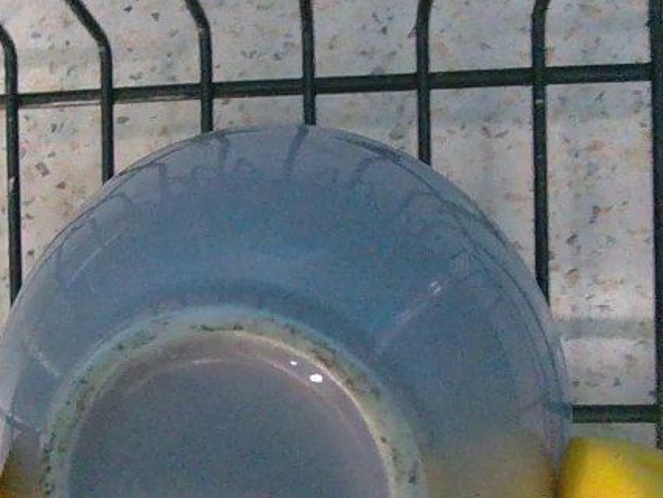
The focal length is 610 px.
**Question:** The distance from the gripper fingertips to the frosted cup is what?
A) 1.1 cm
B) 2.4 cm
**Answer:** B

**Question:** How far does the hand have to reach forward to get level with the dish rack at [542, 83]?
A) 7.8 cm
B) 15.7 cm
**Answer:** A

**Question:** To line the hand up with the dish rack, how far left or right, and how far up or down?
A) left 6.3 cm, then up 4.3 cm
B) right 6.3 cm, then up 4.3 cm
C) left 6.3 cm, then down 4.3 cm
D) right 6.3 cm, then down 4.3 cm
**Answer:** B

